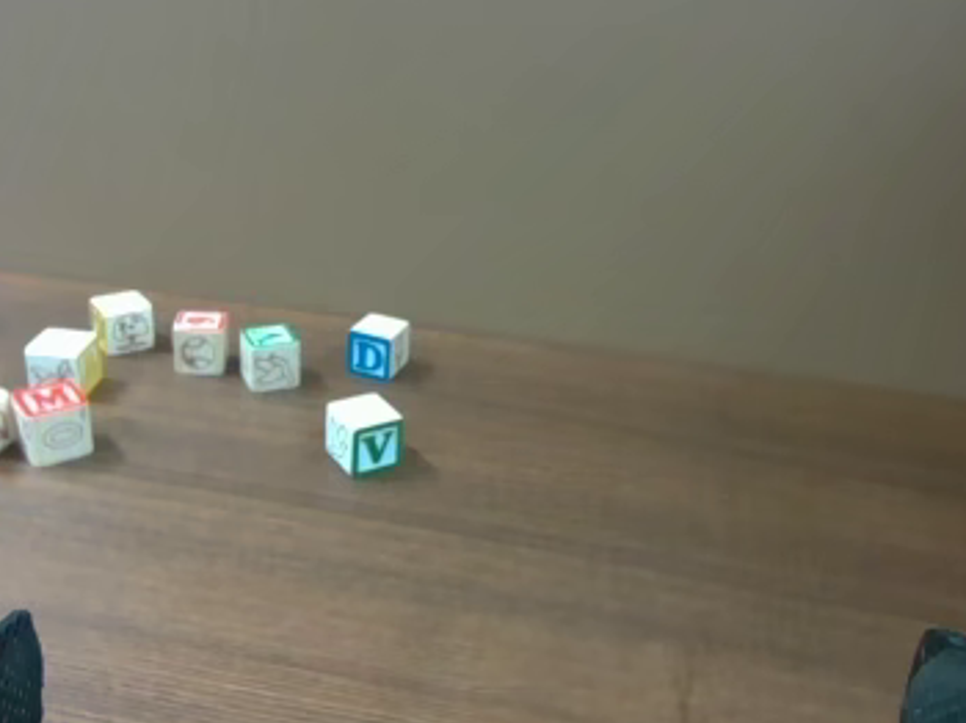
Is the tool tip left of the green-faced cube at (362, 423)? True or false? false
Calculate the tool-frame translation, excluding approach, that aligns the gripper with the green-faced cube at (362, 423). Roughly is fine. left: 6 centimeters and down: 15 centimeters
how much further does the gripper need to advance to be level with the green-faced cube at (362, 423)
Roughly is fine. about 32 centimeters
